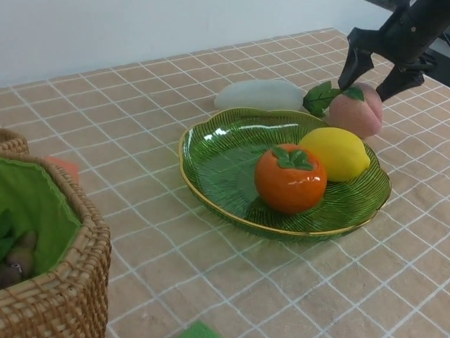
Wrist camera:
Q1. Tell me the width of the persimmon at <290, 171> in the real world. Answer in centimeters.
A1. 8.0

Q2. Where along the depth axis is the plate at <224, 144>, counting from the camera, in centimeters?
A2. 67.1

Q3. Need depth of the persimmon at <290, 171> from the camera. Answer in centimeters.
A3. 56.4

